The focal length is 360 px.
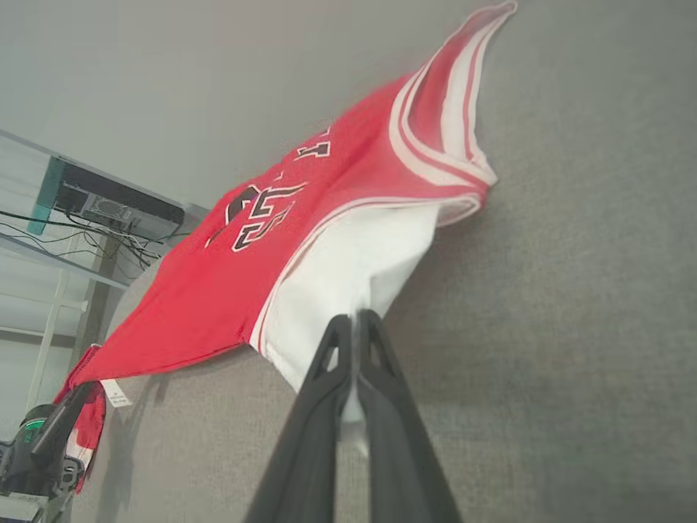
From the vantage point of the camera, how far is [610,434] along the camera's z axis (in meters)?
0.123

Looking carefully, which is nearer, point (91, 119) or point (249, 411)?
point (249, 411)

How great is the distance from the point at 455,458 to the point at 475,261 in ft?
0.295

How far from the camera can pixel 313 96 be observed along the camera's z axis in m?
0.527

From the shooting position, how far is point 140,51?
453 mm

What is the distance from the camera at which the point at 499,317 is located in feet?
0.530

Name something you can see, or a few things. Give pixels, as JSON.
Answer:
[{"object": "white sleeve", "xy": [351, 276]}]

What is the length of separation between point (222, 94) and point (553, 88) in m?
0.474

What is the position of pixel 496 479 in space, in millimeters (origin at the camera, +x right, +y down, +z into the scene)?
(59, 87, 141)

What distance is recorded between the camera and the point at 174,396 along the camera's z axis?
34.3 centimetres

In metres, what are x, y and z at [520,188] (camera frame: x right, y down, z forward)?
(0.085, -0.036, 0.177)

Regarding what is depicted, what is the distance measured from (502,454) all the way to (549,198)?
0.114m

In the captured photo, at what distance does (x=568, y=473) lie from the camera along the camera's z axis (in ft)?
0.416

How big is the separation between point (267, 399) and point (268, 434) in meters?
0.022

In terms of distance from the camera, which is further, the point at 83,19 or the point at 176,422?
the point at 83,19

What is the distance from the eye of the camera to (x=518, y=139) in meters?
0.188

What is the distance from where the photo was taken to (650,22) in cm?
16.5
